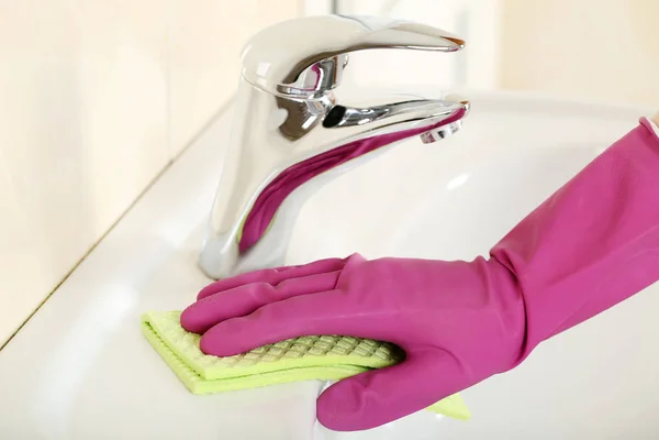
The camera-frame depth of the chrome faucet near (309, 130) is 74.3 cm.
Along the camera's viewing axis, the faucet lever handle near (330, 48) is 70.3 cm out.
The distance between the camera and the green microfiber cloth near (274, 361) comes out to 67.9 cm.
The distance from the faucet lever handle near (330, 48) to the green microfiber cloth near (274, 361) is 17.6 cm.
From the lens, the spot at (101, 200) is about 78.9 cm away.
